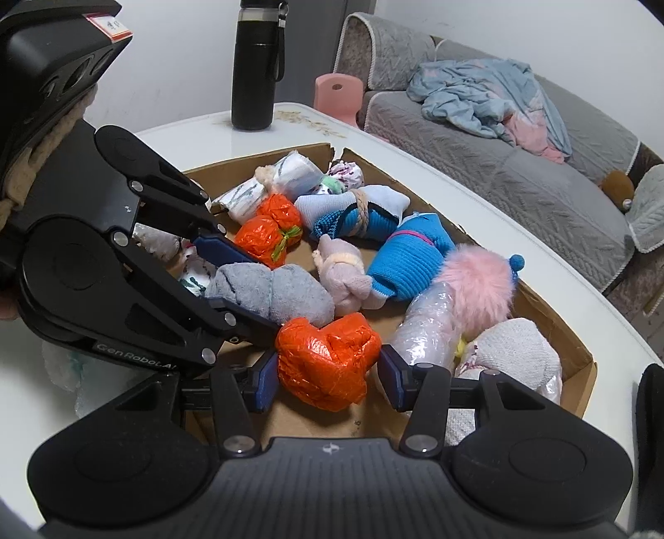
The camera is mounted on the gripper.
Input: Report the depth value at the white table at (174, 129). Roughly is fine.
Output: Approximately 42 centimeters.
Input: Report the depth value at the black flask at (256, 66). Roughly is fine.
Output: Approximately 36 centimeters.
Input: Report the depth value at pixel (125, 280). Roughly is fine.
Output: Approximately 10 centimeters.
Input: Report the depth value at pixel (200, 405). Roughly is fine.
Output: Approximately 9 centimeters.
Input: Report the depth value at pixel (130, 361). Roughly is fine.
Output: Approximately 9 centimeters.
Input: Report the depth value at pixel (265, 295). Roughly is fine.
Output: Approximately 17 centimeters.
